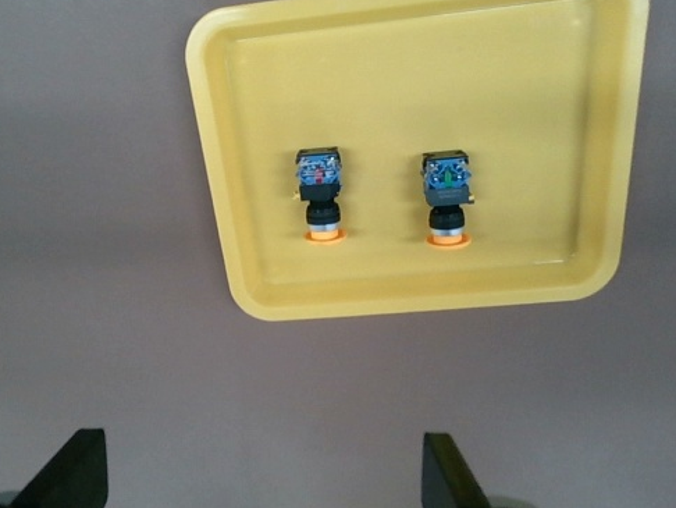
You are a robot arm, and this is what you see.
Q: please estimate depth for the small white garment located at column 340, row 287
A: I'd need a view that shows the small white garment, and this one doesn't.
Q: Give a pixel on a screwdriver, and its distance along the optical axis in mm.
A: I can't find the screwdriver in this picture.
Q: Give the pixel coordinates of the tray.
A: column 413, row 80
